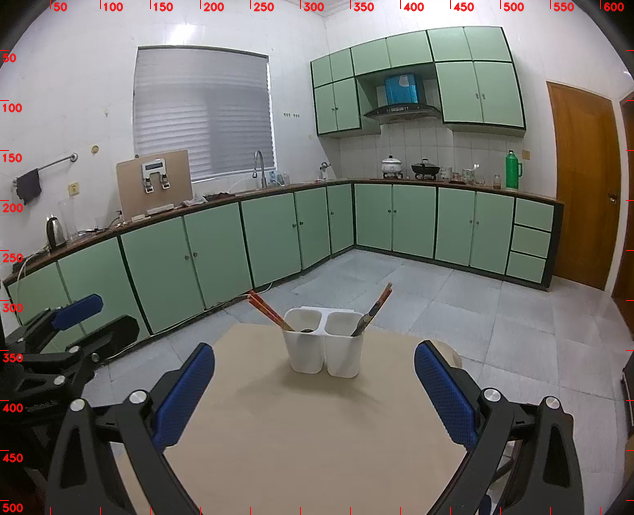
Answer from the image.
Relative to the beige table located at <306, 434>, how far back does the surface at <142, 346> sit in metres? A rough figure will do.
0.95 m
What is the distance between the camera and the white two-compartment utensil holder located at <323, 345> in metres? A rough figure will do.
0.43 m
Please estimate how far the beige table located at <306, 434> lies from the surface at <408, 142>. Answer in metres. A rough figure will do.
2.92 m
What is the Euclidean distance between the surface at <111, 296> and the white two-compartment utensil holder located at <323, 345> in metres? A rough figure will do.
1.41 m
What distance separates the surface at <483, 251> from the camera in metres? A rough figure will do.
1.85 m
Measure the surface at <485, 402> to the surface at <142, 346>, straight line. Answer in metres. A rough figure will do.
1.81 m
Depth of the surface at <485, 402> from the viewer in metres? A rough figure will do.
0.06 m
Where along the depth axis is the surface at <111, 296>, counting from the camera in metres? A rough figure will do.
1.10 m
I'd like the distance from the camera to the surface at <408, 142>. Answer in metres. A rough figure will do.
2.52 m
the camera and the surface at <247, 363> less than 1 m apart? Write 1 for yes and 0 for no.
1
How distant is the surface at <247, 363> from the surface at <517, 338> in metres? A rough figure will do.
1.51 m
